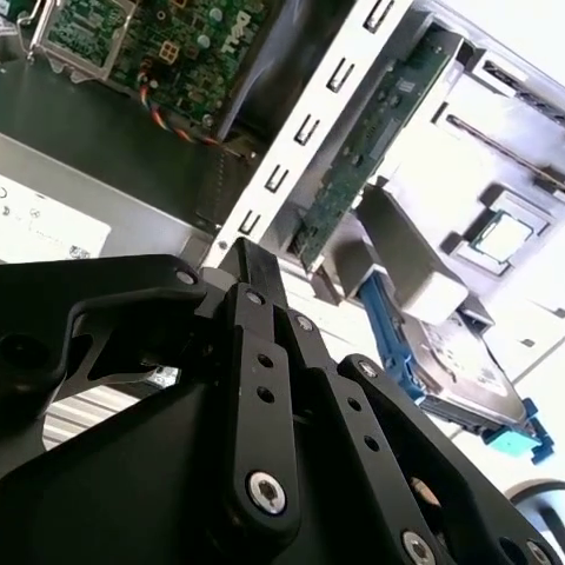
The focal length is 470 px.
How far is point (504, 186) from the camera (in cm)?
35.5
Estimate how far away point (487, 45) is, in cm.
30.9
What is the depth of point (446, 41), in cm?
25.8
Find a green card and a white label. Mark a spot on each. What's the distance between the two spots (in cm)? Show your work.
Green card: at (373, 141), depth ≈ 28.6 cm
White label: at (14, 213), depth ≈ 21.3 cm
Offset in the image plane ≈ 19.6 cm
Depth offset = 28.6 − 21.3 = 7.3 cm
Straight-line distance = √(offset in the image plane² + depth offset²) = √(19.6² + 7.3²) = 20.9 cm
